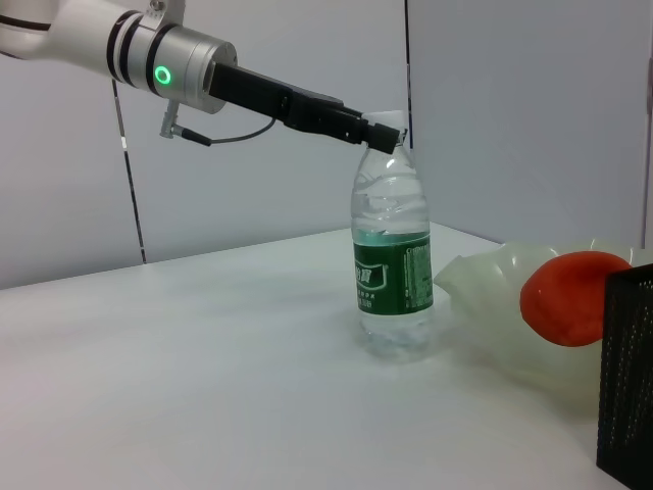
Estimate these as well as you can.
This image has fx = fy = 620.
The spot at (474, 20) lies at roughly 73.9 cm from the camera.
The spot at (16, 189) lies at roughly 76.7 cm from the camera.
The spot at (638, 214) lies at roughly 58.4 cm from the camera.
